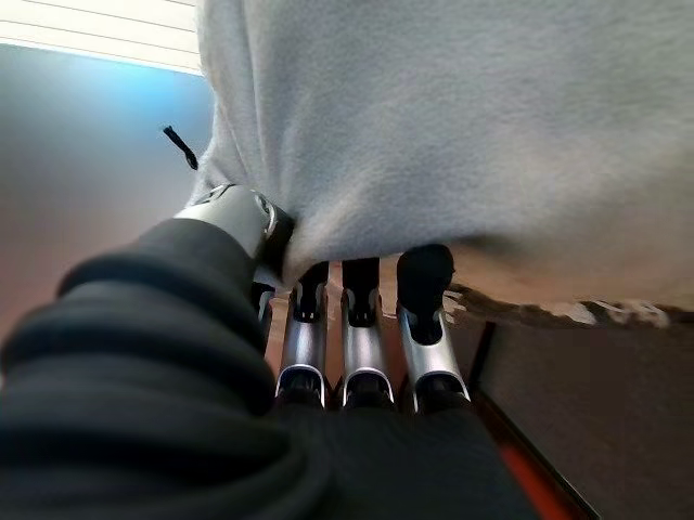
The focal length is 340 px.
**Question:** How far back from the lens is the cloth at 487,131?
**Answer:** From where the picture was taken, the cloth at 487,131 is about 9.4 centimeters away.

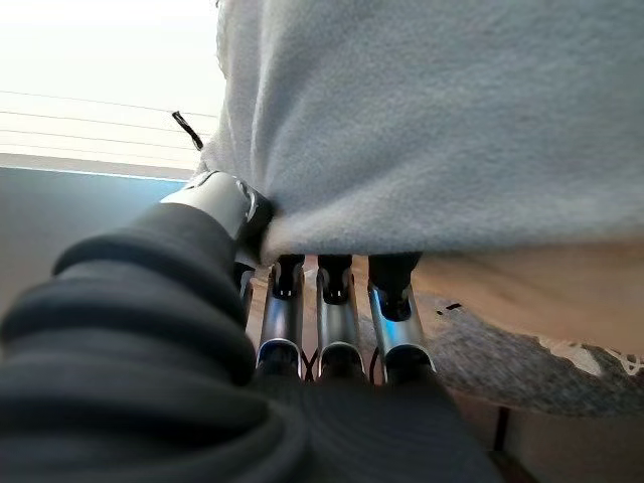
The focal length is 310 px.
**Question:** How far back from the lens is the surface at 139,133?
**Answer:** From where the picture was taken, the surface at 139,133 is about 127.6 centimeters away.

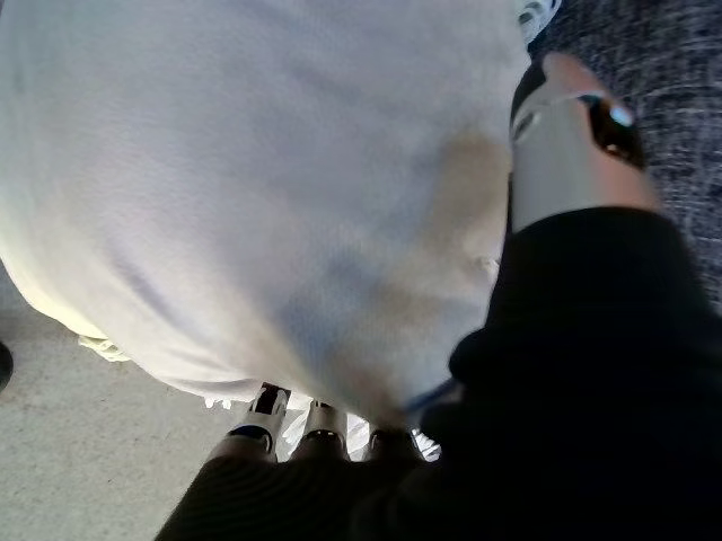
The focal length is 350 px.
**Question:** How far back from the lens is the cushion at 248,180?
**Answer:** From where the picture was taken, the cushion at 248,180 is about 10.5 centimeters away.

